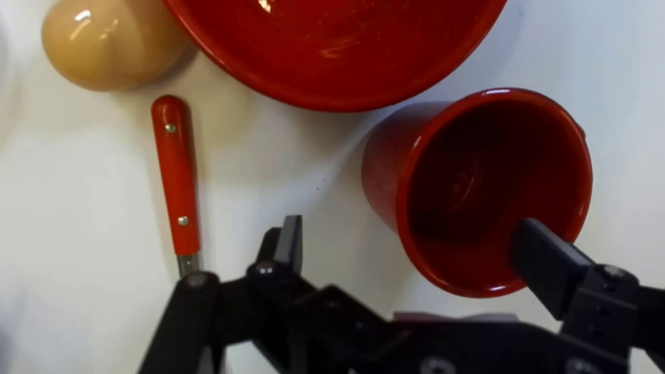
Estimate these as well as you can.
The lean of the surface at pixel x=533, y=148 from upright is 2 deg.
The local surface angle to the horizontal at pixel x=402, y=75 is 65 deg.
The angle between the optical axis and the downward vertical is 15 deg.
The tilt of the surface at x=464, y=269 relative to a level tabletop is 87 deg.
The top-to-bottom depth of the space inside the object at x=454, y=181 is 8.0 cm.
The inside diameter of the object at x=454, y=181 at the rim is 8.1 cm.
